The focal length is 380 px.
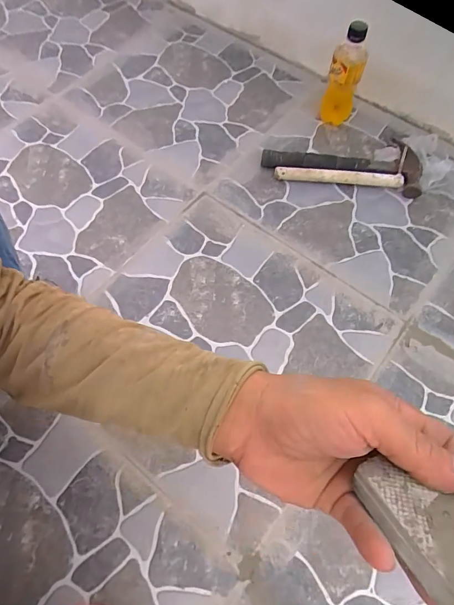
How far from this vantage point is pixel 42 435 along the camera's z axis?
19.62 inches

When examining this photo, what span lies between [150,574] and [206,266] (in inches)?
16.36

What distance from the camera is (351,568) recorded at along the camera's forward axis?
0.440 m

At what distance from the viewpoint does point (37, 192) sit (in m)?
0.672

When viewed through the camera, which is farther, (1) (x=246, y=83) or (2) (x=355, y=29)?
(1) (x=246, y=83)

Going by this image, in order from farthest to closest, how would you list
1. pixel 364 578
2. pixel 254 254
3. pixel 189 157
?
pixel 189 157 → pixel 254 254 → pixel 364 578

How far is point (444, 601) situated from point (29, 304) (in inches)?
11.76

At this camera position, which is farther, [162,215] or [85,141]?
[85,141]

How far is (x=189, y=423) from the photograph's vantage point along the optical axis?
235 millimetres

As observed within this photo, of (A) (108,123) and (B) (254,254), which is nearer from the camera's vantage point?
(B) (254,254)

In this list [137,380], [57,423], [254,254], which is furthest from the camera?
[254,254]

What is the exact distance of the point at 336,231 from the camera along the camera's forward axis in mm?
660

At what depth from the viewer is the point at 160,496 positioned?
469 millimetres

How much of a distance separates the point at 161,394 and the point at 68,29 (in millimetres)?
953

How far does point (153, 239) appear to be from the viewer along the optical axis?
63.5cm

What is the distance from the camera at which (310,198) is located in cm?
68.6

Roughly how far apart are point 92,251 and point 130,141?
0.246 metres

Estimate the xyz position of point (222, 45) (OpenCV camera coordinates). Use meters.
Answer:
(-0.009, -0.567, 0.843)

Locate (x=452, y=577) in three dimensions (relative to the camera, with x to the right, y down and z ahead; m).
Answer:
(0.093, 0.113, 0.157)

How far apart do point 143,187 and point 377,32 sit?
47.6cm

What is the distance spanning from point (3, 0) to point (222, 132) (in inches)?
25.87

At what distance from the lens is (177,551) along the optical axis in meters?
0.443

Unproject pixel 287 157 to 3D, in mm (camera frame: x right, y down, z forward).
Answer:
(111, -267, 703)
